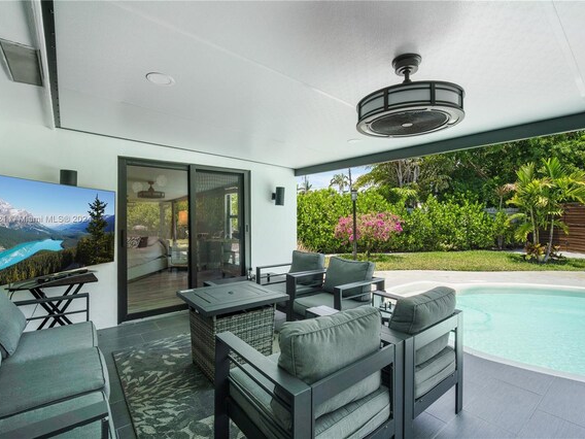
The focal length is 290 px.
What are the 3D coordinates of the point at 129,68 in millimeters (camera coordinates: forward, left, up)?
(2030, 1162, 1074)

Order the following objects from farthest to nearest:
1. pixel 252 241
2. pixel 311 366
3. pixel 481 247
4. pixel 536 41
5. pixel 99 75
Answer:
1. pixel 481 247
2. pixel 252 241
3. pixel 99 75
4. pixel 536 41
5. pixel 311 366

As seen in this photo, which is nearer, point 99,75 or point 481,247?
point 99,75

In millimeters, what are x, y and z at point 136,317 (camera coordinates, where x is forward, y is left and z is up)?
(3899, 2132, -1344)

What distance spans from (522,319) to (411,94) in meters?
4.74

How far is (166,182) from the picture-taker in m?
4.39

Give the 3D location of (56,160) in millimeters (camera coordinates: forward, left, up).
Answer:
(3339, 2774, 695)

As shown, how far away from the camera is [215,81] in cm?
225

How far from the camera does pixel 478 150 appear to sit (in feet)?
37.7

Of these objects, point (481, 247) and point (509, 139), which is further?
point (481, 247)

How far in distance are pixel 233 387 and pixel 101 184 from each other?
326 centimetres

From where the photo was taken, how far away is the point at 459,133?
350 centimetres

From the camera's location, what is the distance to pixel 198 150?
4.44m

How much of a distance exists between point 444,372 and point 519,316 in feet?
12.8

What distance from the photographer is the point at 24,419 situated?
4.31 ft

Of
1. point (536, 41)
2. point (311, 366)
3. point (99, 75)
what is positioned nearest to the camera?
point (311, 366)

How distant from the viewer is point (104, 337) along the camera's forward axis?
3.36 metres

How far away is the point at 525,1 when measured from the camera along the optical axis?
142 cm

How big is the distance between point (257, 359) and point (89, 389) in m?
0.98

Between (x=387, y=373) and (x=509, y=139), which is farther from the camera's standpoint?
(x=509, y=139)

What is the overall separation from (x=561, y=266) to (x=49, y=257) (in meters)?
10.5

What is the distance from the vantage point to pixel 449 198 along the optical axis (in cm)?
1046

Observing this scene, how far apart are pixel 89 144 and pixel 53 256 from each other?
1.50 metres
